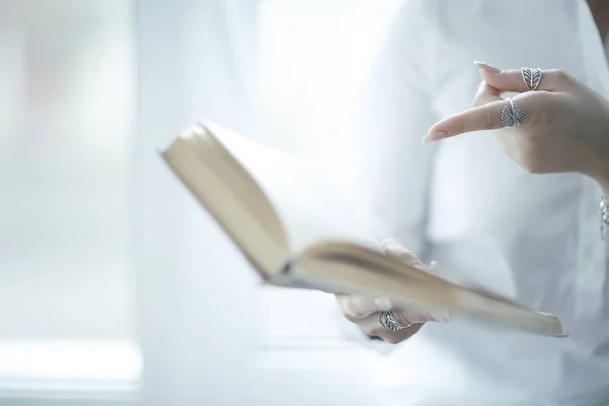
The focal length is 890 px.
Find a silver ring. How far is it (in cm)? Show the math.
Pixel: (391, 322)
Edge pixels: (379, 317), (408, 327)
Size in pixels = sqrt((408 - 379)^2 + (327 - 317)^2) = 31 px
Physical size ≈ 2.3 cm
Depth = focal length * physical size / size in pixels = 890 * 2.3 / 31 = 66.0 cm
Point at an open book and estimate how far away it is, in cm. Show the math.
Pixel: (318, 231)
Edge pixels: (162, 152), (561, 335)
Size in pixels = sqrt((561 - 162)^2 + (335 - 152)^2) = 439 px
Physical size ≈ 23.6 cm
Depth = focal length * physical size / size in pixels = 890 * 23.6 / 439 = 47.8 cm
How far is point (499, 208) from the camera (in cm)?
80.4
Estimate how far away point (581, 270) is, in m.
0.79
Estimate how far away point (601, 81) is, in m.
0.78
